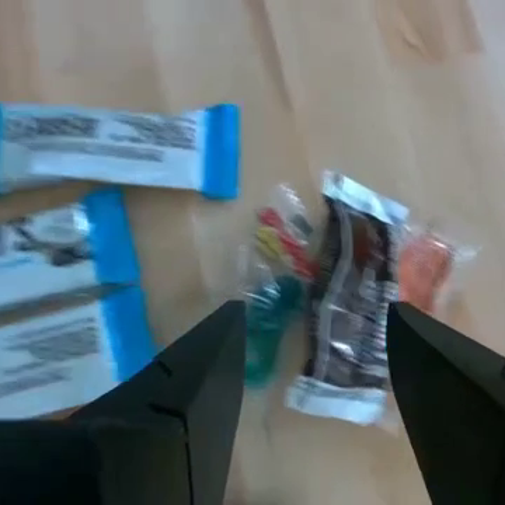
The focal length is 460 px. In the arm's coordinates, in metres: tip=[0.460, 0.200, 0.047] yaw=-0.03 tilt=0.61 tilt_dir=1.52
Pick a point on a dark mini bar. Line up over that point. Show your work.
Dark mini bar: pixel (349, 300)
Going straight down, the gripper lands at: (319, 335)
Error right in the image ≈ 0.010 m
Error up in the image ≈ 0.011 m
Image right, in the arm's axes = (cos(yaw), sin(yaw)) = (cos(-0.03), sin(-0.03)) = (1.000, -0.030)
Image up, in the arm's axes = (-sin(yaw), cos(yaw)) = (0.030, 1.000)
Move = error right × image right + error up × image up = 0.010 × (1.000, -0.030) + 0.011 × (0.030, 1.000) = (0.010, 0.011) m
Target = tip + move = (0.460, 0.200) + (0.010, 0.011) = (0.470, 0.211) m
Distance to move = √(0.010² + 0.011²) = 0.015 m
Lined up before the move (within 0.02 m)? 0.015 < 0.02, so yes
